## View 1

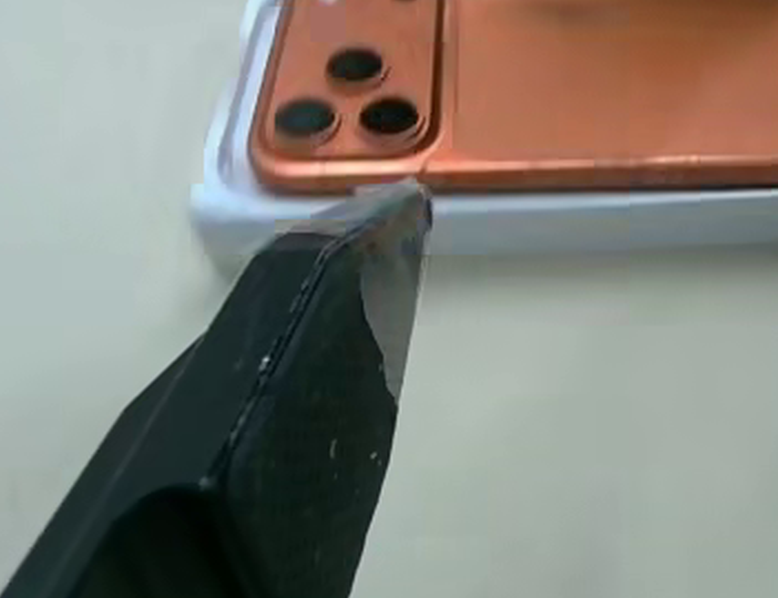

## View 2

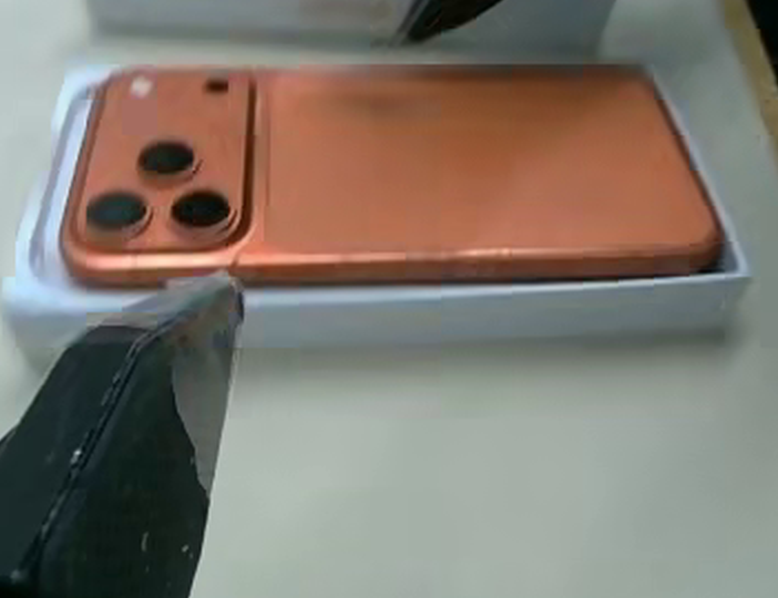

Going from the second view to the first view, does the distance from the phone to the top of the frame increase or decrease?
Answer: decrease
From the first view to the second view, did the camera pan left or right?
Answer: right
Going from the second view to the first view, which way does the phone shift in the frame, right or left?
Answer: right
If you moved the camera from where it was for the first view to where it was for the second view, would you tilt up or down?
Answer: up
